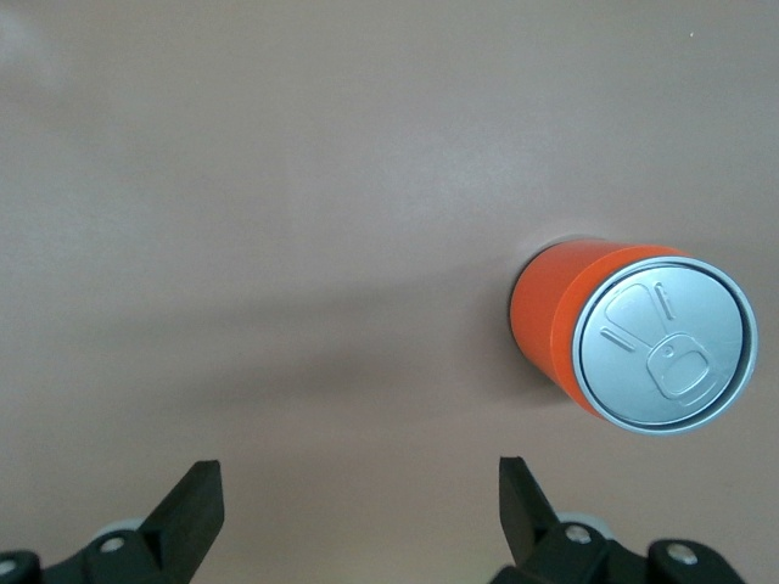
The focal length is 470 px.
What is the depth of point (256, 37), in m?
0.577
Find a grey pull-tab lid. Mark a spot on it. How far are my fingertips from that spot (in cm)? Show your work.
Where the fingertips would meet: at (361, 465), depth ≈ 16.4 cm
Grey pull-tab lid: at (666, 331), depth ≈ 41.7 cm
Ahead = object depth - fingertip depth = 41.7 - 16.4 = 25.3 cm
Right of the fingertips ≈ 25.5 cm
Down from the fingertips ≈ -2.6 cm
Distance = √(ahead² + right² + down²) = √(25.3² + 25.5² + (-2.6)²) = 36.0 cm
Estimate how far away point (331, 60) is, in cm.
58.0
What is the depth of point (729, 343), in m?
0.420
